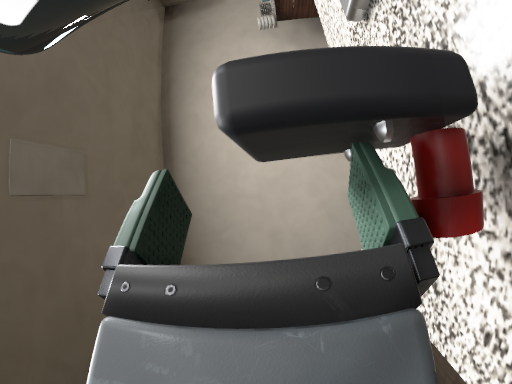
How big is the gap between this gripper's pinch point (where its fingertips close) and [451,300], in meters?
0.199

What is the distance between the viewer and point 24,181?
1339mm

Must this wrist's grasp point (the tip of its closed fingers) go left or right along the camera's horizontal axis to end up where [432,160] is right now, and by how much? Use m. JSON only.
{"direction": "right", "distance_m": 0.083}

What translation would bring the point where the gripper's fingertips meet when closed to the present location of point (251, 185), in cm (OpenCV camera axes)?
(-6.9, -9.0, 346.1)

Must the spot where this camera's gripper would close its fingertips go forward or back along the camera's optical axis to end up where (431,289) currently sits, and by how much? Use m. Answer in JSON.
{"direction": "forward", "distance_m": 0.061}

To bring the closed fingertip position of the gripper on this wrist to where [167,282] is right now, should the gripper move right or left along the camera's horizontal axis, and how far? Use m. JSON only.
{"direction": "left", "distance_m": 0.030}

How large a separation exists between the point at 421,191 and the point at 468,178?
0.090 ft

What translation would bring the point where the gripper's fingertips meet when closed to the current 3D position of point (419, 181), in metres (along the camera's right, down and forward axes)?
(0.083, 0.000, -0.021)

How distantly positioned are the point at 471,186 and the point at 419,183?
0.030 meters

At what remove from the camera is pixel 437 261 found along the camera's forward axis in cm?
18.5

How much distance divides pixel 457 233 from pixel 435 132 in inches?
1.95

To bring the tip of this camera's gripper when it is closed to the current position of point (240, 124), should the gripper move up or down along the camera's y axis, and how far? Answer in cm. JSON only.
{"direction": "up", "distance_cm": 1.7}

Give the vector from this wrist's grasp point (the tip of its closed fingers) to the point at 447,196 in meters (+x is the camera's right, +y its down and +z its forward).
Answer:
(0.089, 0.007, -0.038)

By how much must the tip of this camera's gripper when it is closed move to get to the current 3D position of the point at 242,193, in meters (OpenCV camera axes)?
(-0.201, 0.027, 3.481)

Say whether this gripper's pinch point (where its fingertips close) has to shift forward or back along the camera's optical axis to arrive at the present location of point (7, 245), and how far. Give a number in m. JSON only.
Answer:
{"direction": "forward", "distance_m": 0.982}

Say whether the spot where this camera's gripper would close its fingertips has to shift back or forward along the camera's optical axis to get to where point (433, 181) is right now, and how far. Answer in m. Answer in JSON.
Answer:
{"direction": "back", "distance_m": 0.032}

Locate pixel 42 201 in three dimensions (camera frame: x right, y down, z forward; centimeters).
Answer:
(-180.0, 8.0, 152.5)

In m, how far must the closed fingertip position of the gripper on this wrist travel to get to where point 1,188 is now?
2.120

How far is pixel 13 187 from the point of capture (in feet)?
4.020

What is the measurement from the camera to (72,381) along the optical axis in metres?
1.287
